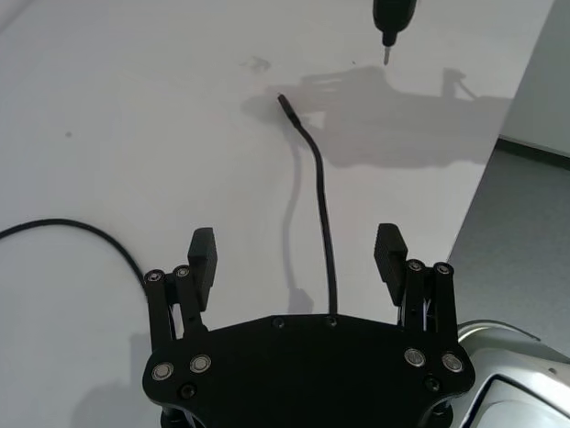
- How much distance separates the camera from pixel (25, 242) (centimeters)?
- ~28.6 centimeters
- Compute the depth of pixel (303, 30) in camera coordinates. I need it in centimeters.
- ~33.9 centimeters
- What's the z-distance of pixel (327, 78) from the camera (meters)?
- ~0.312 meters
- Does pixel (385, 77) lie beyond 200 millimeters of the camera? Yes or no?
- yes
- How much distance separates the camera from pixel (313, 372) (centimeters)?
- ~9.9 centimeters
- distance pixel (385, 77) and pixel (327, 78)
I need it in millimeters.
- ~49 millimeters
